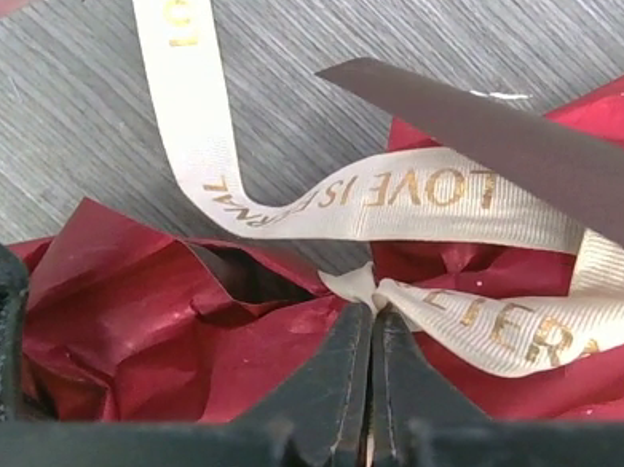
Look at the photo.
How far is pixel (43, 397) from where the picture was taken?
7.4 inches.

How much distance separates the camera from pixel (458, 254)?
6.8 inches.

What depth would a depth sensor at the camera report for pixel (371, 80)?
7.8 inches.

Depth-wise, pixel (154, 105) or pixel (436, 439): which comes first?
Pixel (436, 439).

Say the depth of pixel (206, 166).
8.7 inches.

what is distance of pixel (394, 408) to the camera
3.3 inches.

How far is pixel (371, 80) from pixel (154, 105)?
3.0 inches.

